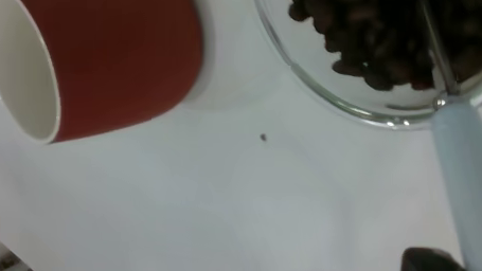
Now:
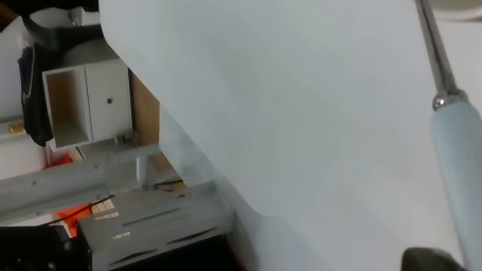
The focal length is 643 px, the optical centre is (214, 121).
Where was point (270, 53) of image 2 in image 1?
[38, 167]
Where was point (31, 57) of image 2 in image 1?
out of view
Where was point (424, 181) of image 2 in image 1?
[143, 242]
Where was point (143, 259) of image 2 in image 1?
out of view
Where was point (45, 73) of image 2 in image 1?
out of view
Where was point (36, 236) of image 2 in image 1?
out of view
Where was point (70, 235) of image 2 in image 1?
out of view
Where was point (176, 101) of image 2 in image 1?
out of view
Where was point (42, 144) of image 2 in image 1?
out of view
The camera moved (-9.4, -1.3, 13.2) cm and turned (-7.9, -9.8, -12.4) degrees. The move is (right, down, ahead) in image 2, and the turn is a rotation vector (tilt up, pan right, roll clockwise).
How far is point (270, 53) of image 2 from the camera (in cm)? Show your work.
In image 1: (38, 167)
Lens distortion: small
Corrected for the turn = (38, 167) rotated by (7.9, 9.8, 12.4) degrees = (155, 52)
Disparity in x = 155 - 270 = -115 px
Pixels from centre = 155 - 214 = -59 px
Depth = (focal length * move right - pixels from centre * move ahead) / disparity = (643 * (-9.4) - (-59) * 13.2) / (-115) = (-6044.2 - (-778.8)) / (-115) = -5265.4 / (-115) = 45.8 cm
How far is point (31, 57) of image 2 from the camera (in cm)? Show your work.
In image 1: out of view, so can't triangulate
Depth by eye: about 323.3 cm
